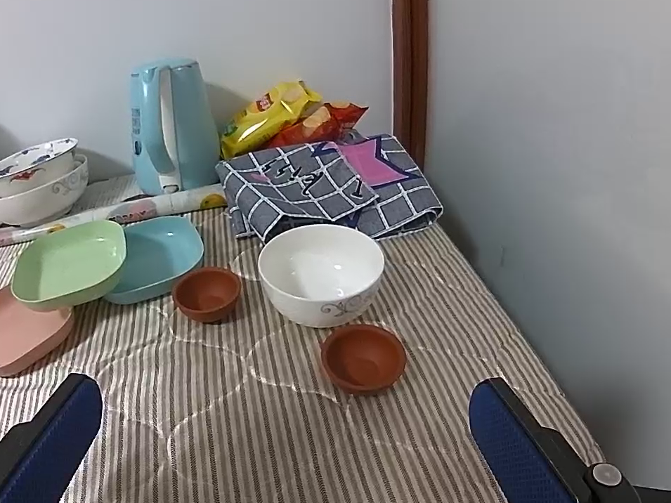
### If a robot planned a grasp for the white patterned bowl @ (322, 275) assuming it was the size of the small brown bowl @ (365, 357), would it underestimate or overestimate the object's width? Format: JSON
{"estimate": "underestimate"}

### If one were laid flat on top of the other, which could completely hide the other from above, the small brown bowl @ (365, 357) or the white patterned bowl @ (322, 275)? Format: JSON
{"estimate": "the white patterned bowl"}

